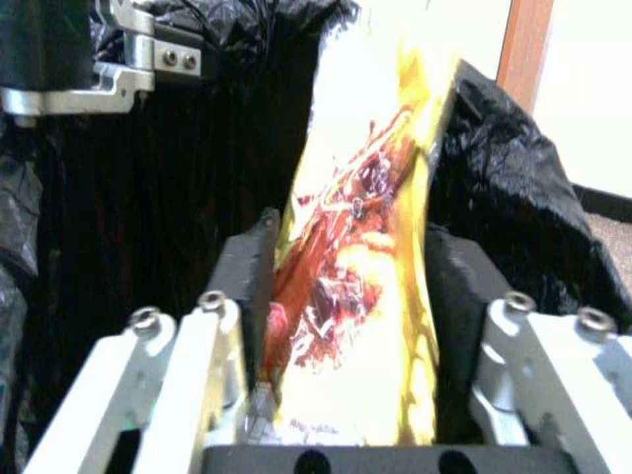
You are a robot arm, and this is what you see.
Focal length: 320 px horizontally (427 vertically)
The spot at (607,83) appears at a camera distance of 72.6 cm.
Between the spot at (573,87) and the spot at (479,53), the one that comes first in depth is the spot at (479,53).
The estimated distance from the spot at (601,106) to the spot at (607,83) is 3.7 cm.
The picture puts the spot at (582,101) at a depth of 75.8 cm.
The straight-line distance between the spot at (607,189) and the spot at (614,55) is 23.2 cm.
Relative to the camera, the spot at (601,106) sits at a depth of 74.1 cm.
